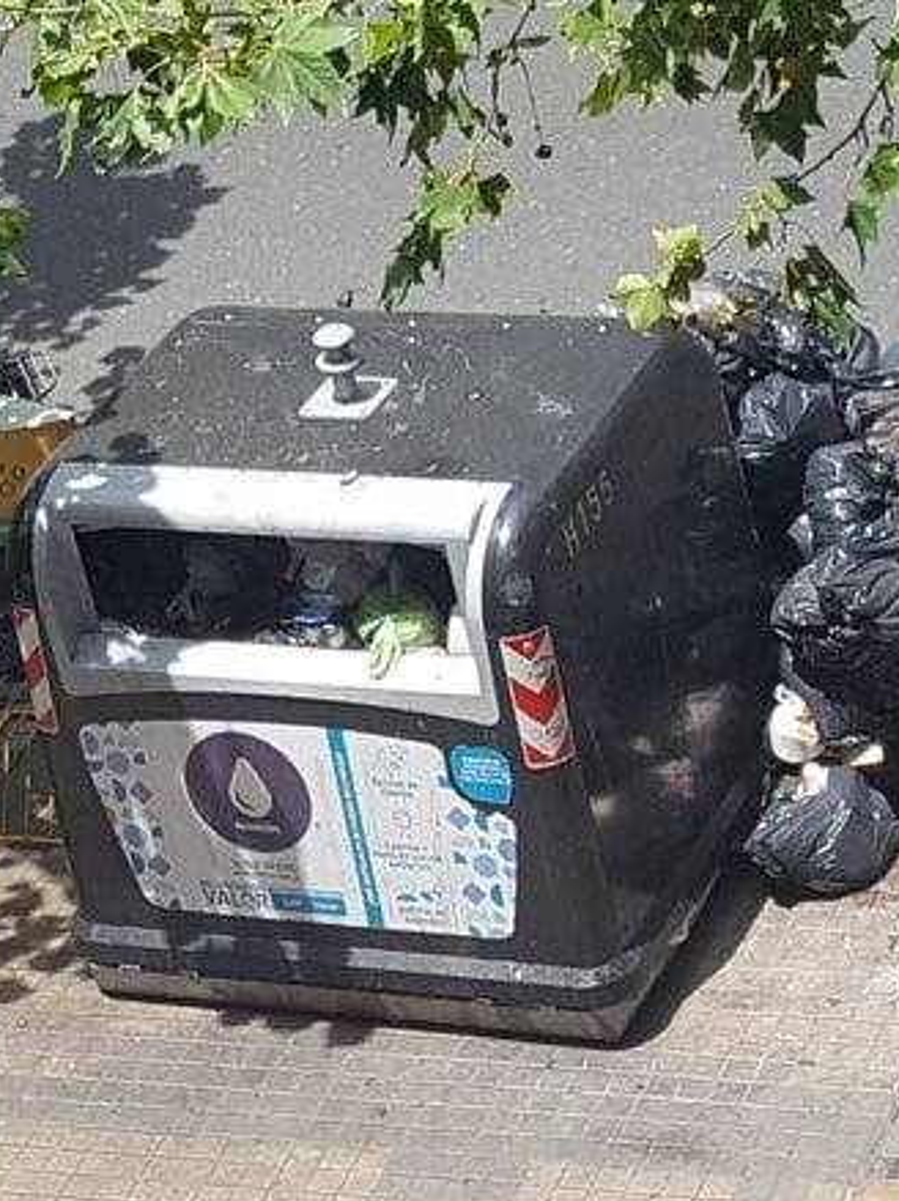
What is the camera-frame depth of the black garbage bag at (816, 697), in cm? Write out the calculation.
Opposite edges: (777, 662), (885, 740)
Actual span across the view ≈ 38.1 cm
Span in pixels = √((885 - 777)² + (740 - 662)²) = 133 px
Focal length ≈ 3080 px
Distance from the camera = focal length · actual span / span in pixels = 3080 · 38.1 / 133 = 882.3 cm
